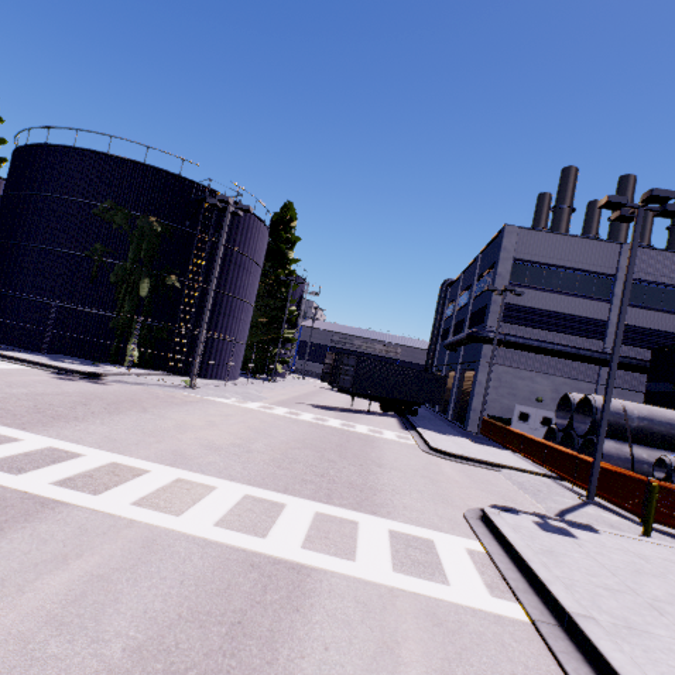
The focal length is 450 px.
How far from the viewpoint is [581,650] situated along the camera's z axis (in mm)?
5426

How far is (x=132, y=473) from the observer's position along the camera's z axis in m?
8.47

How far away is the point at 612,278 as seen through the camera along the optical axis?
107ft

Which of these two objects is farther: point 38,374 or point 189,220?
point 189,220

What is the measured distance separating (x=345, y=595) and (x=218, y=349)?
26.9 metres

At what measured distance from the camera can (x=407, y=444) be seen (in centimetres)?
2038

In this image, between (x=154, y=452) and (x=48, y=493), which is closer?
(x=48, y=493)

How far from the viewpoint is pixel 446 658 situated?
188 inches

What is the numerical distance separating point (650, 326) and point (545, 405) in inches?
353

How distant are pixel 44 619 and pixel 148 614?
35.8 inches

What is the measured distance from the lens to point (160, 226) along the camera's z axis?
26.8 metres

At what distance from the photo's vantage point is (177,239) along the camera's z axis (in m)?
27.8

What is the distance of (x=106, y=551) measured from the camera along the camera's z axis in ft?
17.8

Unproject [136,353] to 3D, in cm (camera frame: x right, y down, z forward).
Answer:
(-1152, 93, 2541)

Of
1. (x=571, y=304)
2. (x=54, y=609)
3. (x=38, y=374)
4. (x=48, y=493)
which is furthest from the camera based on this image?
(x=571, y=304)

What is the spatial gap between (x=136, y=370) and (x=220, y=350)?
7037 millimetres

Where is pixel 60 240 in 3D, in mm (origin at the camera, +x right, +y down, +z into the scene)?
(-16220, -5642, 25896)

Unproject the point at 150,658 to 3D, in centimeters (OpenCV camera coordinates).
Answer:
(-162, 277, 382)

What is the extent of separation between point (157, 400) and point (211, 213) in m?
15.4

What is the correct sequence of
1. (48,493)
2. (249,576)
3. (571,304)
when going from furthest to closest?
(571,304) → (48,493) → (249,576)

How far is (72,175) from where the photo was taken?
1030 inches

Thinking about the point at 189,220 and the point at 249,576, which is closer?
the point at 249,576

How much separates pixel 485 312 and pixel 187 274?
21.8 metres
